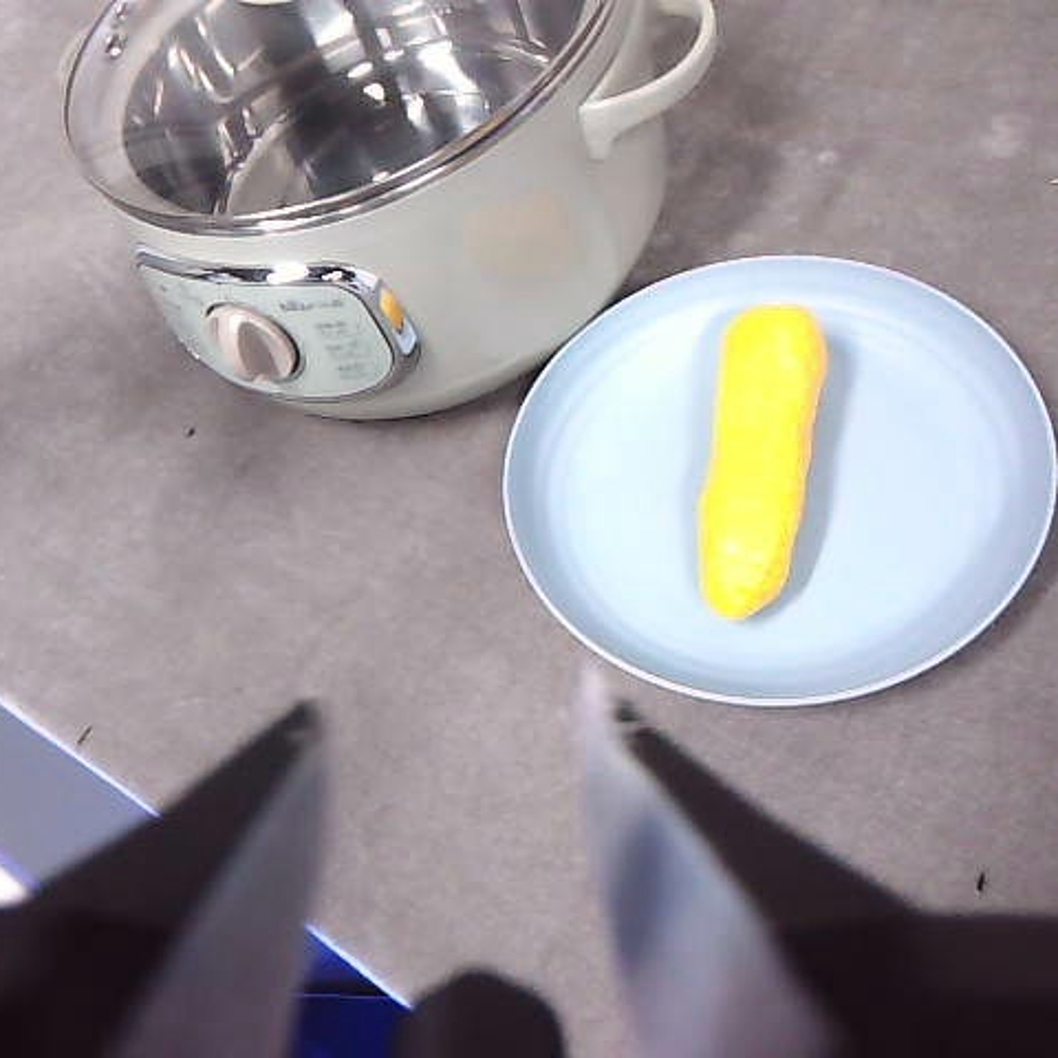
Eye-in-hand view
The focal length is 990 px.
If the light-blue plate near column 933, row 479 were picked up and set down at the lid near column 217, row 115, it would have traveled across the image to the left.
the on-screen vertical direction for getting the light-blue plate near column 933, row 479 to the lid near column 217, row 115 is up
